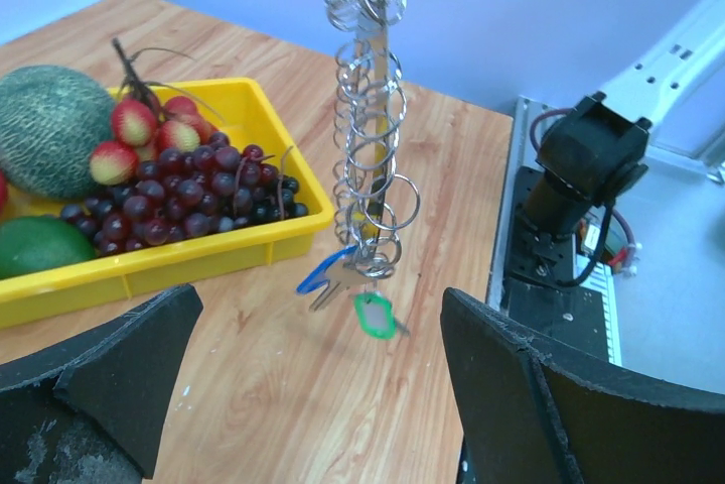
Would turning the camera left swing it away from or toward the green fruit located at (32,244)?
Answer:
Toward
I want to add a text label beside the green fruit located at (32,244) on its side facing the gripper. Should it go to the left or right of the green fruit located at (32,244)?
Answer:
Right
